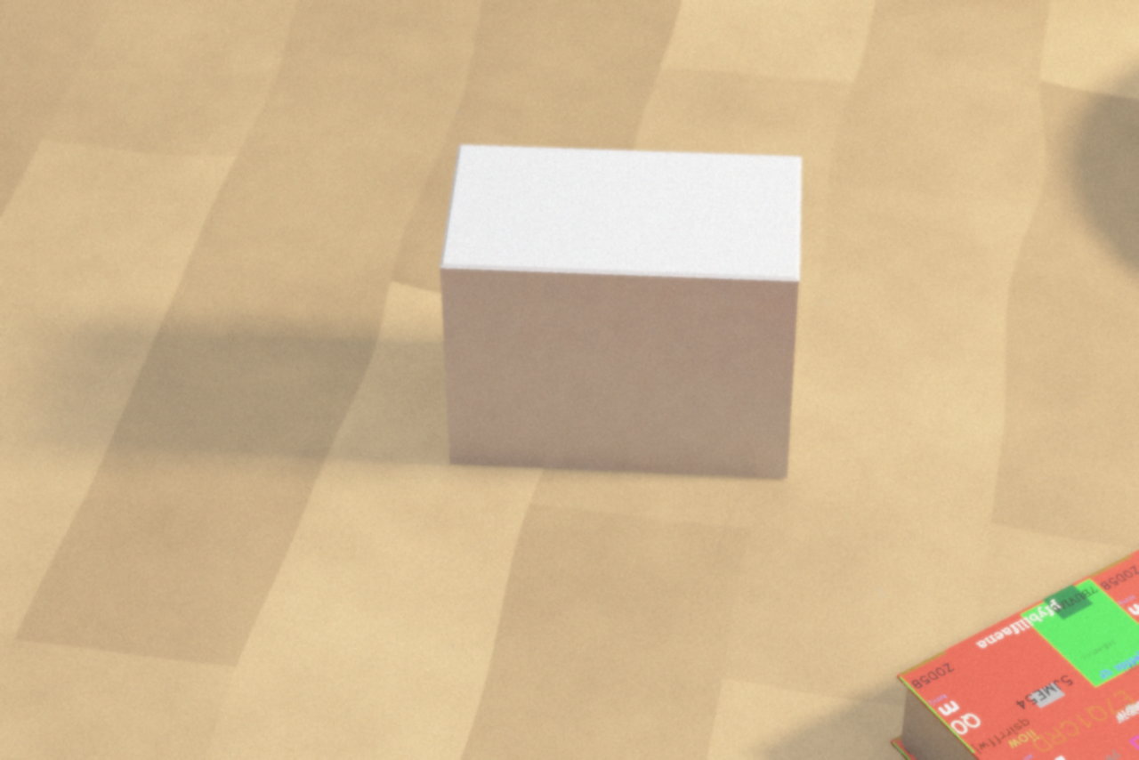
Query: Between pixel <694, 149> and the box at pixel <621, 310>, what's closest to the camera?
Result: box at pixel <621, 310>
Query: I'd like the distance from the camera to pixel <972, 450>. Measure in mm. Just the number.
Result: 741
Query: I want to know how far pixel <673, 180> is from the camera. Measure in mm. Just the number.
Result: 716
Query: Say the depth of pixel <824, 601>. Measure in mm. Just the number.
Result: 702
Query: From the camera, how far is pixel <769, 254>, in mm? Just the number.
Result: 695
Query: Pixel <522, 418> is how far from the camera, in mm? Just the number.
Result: 725
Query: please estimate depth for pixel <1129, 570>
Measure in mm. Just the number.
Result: 677
